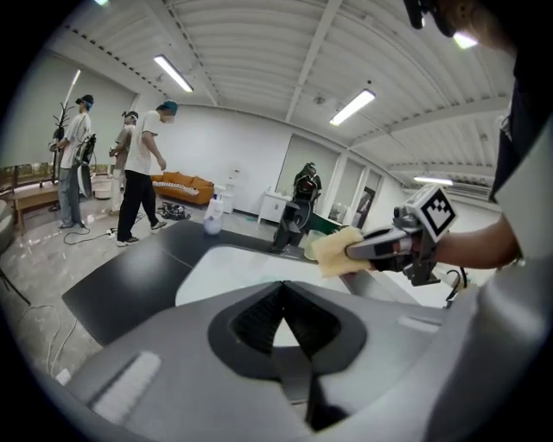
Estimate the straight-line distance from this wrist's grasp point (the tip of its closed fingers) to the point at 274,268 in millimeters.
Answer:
287

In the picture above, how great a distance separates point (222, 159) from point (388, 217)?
5.314 metres

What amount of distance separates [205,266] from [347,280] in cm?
44.5

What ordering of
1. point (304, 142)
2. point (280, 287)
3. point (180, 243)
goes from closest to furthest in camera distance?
point (280, 287) → point (180, 243) → point (304, 142)

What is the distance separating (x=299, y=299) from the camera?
0.084m

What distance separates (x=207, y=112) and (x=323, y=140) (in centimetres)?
326.6

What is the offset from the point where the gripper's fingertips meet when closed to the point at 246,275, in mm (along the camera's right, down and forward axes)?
(-94, 94, 205)

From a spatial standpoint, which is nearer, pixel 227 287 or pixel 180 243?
pixel 227 287

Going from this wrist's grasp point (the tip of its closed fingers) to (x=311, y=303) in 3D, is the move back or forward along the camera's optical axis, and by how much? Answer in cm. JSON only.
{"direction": "back", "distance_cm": 3.7}

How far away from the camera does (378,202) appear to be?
138.87 inches

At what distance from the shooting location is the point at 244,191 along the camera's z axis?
3.296 metres

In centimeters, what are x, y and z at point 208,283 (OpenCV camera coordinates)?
(-15.4, 13.9, 24.3)

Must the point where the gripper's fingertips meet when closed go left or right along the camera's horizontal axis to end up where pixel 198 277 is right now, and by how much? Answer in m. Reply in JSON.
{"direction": "left", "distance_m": 0.187}

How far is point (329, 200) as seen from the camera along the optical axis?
3.603m

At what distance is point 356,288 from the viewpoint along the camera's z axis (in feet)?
1.156

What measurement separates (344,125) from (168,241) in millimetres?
3655

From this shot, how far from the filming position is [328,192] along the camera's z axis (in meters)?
3.637

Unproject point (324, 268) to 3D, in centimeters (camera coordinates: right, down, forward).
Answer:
(8.0, 8.9, 21.7)

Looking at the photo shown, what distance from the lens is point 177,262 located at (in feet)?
0.812

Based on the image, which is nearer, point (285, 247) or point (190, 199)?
point (285, 247)

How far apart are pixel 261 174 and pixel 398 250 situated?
3404mm

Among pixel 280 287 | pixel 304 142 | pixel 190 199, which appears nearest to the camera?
pixel 280 287

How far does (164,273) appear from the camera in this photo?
204 mm

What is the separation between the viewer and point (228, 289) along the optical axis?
25.0 centimetres

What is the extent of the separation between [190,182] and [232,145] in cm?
144.5

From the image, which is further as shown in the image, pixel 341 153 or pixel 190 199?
pixel 341 153

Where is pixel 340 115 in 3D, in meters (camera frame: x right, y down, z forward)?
(1.053, -1.806, 1.768)
